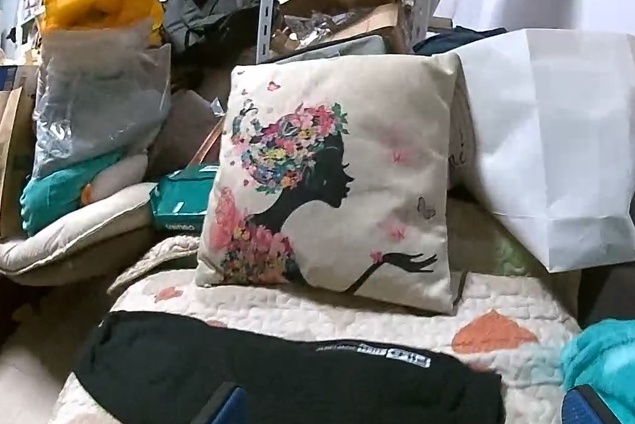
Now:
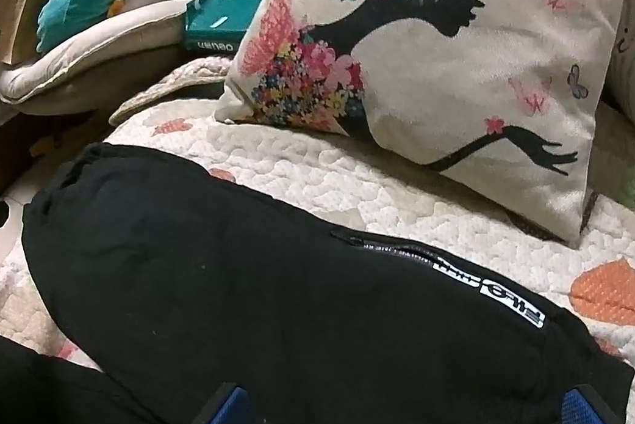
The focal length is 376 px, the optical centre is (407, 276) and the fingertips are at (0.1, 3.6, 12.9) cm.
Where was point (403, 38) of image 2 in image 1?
[310, 214]
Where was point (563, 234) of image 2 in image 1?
[441, 309]
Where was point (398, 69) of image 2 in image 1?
[311, 236]
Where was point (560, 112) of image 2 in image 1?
[418, 233]
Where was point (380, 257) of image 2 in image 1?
[327, 352]
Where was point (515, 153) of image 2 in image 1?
[394, 269]
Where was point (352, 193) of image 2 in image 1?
[303, 320]
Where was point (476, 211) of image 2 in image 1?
[382, 312]
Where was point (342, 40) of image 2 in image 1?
[273, 223]
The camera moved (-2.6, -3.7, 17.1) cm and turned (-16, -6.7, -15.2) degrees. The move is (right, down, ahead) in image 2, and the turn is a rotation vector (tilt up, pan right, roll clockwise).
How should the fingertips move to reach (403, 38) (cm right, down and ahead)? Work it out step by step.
Match in image 1: (310, 214)
Lens distortion: too large to triangulate
Estimated depth: about 24.7 cm
Right of the camera: about -0.3 cm
Down from the camera: about -18.3 cm
From the fingertips = (right, down, depth) - fingertips = (-0.3, -18.3, 24.7) - (0.1, 3.6, 12.9) = (-0.4, -21.9, 11.8) cm
Between the fingers? no
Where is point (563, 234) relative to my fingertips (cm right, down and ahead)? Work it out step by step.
Match in image 1: (441, 309)
Lens distortion: too large to triangulate
Estimated depth: about 29.5 cm
Right of the camera: about 13.1 cm
Down from the camera: about -3.6 cm
From the fingertips = (right, down, depth) - fingertips = (13.1, -3.6, 29.5) - (0.1, 3.6, 12.9) = (13.0, -7.2, 16.6) cm
Between the fingers? no
